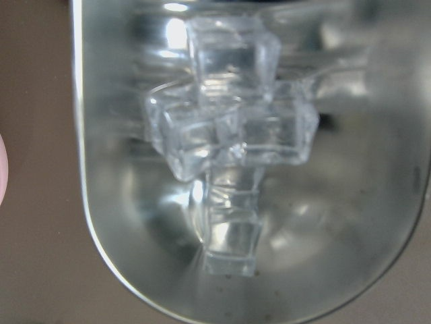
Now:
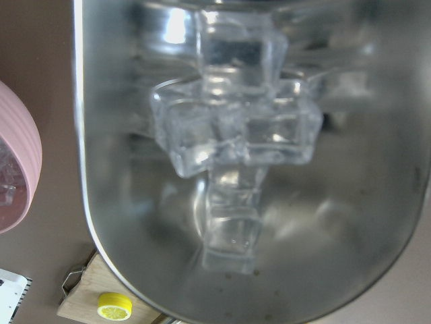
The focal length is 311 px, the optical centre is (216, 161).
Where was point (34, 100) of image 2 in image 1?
[13, 131]
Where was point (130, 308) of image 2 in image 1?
out of view
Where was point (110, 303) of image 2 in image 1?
out of view
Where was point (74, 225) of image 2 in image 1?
[17, 297]
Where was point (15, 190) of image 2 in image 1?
out of view
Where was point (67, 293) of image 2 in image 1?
out of view
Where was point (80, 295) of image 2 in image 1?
out of view
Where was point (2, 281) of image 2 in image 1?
out of view
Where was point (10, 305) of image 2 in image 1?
out of view
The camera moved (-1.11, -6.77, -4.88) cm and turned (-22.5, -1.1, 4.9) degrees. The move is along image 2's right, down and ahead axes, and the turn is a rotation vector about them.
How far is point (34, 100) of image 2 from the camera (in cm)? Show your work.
Match in image 1: (13, 131)
Lens distortion: small
With the camera's turn undone = (13, 131) rotated by (22.5, 1.1, -4.9) degrees = (-8, 17)
Parallax in y = 17 − 100 = -83 px
Pixels from centre = 17 − 161 = -144 px
Depth = (focal length × move down − pixels from centre × move ahead) / parallax = (311 × (-6.77) − (-144) × (-4.88)) / (-83) = (-2105.47 − 702.72) / (-83) = -2808.19 / (-83) = 33.8 cm
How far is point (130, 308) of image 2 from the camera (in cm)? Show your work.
Match in image 1: out of view, so can't triangulate
Depth by eye ≈ 54.8 cm
